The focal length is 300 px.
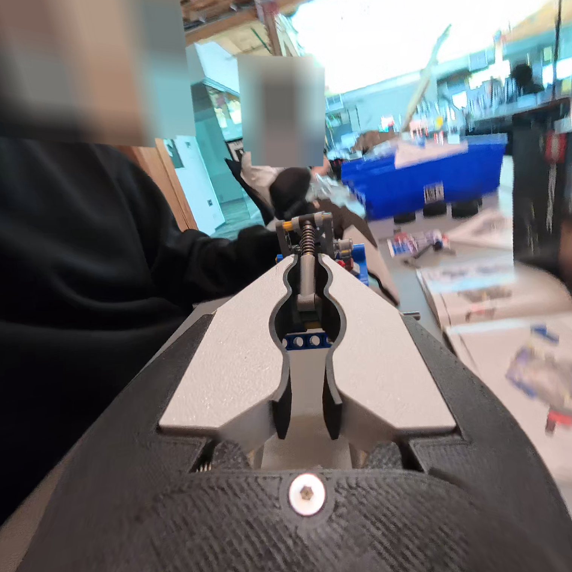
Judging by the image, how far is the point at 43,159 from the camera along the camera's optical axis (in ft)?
1.062

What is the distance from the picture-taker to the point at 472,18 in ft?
14.004

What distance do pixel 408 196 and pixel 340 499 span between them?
669 millimetres

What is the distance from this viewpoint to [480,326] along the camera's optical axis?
0.778ft

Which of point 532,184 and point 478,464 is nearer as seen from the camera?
point 478,464

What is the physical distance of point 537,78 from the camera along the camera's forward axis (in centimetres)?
318.5

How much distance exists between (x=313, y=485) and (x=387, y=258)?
432 millimetres

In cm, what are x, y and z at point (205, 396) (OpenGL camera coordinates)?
(-1.8, -2.5, -7.1)

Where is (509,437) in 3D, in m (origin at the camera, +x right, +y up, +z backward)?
(0.046, -0.031, -0.059)

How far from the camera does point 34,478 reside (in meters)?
0.246

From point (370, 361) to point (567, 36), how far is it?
530.5 cm

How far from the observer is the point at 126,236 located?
39.9 centimetres

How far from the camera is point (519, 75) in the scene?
10.506 feet

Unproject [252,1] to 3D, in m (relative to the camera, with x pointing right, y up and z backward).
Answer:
(-0.434, 3.962, -4.239)

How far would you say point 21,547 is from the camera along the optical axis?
0.643 ft

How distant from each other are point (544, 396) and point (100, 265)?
413mm

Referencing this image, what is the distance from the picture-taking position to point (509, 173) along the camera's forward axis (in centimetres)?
72.5

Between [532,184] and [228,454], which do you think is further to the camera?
[532,184]

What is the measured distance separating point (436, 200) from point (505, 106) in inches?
158.03
